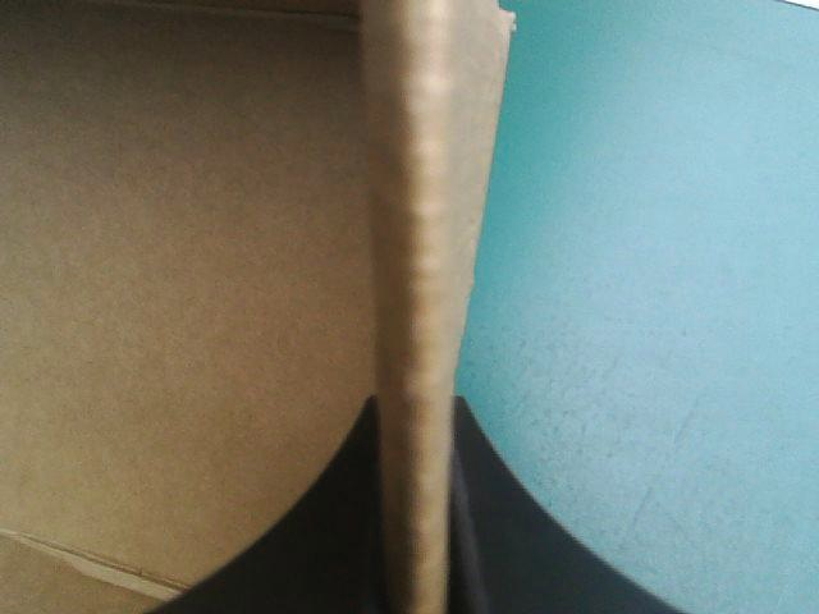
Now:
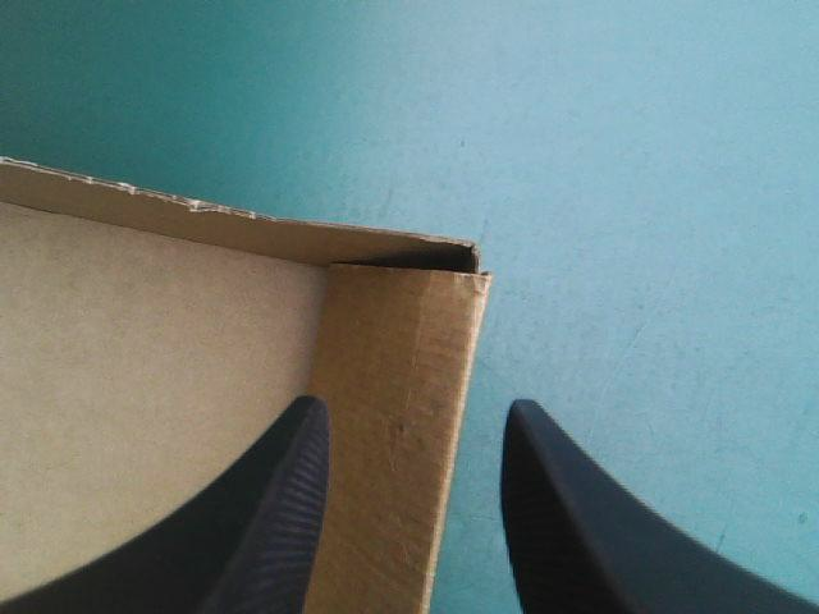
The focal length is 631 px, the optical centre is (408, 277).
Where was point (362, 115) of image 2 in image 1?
[604, 293]
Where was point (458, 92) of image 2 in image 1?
[686, 290]
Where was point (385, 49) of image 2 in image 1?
[630, 247]
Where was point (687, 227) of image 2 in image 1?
out of view
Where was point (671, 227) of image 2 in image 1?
out of view
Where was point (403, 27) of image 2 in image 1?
[648, 234]
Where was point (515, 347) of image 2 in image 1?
[709, 512]
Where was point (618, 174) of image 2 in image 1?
out of view
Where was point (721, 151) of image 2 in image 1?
out of view
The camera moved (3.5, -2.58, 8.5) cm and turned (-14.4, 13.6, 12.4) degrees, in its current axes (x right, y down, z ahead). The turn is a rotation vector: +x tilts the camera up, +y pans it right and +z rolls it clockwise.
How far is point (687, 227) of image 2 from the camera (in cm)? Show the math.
In image 1: out of view, so can't triangulate
Depth: about 29.1 cm
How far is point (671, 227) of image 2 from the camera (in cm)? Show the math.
In image 1: out of view, so can't triangulate
Depth: about 29.1 cm
